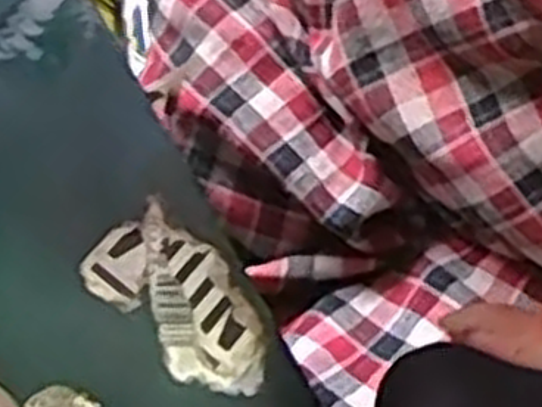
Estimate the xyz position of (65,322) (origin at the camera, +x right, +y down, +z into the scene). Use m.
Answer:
(-0.039, 0.023, 0.218)

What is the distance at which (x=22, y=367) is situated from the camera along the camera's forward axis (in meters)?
0.216

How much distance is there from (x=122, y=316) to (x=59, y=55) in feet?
0.199

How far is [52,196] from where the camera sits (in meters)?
0.229

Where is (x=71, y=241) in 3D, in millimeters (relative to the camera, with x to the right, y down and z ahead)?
(-39, 7, 224)

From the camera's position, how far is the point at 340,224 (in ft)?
1.175

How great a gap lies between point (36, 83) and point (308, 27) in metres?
0.154

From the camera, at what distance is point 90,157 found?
0.231m

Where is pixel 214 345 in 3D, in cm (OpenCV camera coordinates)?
(-1.0, 2.7, 21.3)

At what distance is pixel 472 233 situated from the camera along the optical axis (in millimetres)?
359

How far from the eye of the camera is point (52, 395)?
0.649 ft

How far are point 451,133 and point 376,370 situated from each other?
7.7 cm

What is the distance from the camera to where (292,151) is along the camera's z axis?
1.195 ft

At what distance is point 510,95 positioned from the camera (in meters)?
0.316

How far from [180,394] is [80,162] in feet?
0.174

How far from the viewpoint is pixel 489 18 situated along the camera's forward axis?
0.298m
